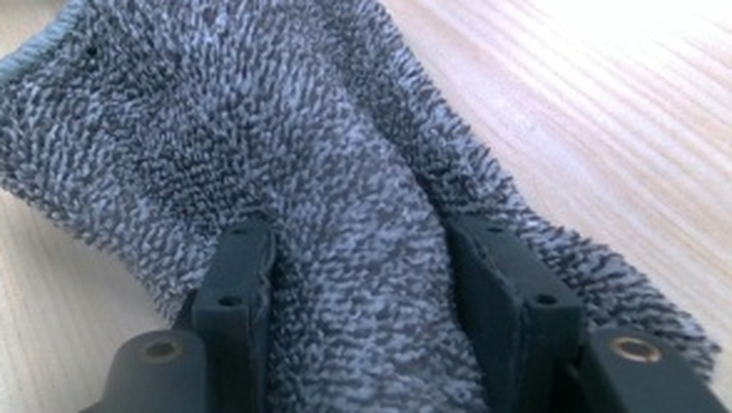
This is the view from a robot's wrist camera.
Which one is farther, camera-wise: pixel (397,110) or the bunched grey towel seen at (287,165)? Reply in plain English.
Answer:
Probably pixel (397,110).
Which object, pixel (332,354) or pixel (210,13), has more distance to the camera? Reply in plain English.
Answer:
That would be pixel (210,13).
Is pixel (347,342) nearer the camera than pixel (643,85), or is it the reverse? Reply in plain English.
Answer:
Going with pixel (347,342).
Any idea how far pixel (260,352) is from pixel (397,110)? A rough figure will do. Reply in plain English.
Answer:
approx 3 inches
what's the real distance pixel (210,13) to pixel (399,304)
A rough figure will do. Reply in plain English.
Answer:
roughly 3 inches
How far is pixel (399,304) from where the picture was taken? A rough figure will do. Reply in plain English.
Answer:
Depth: 3 inches.
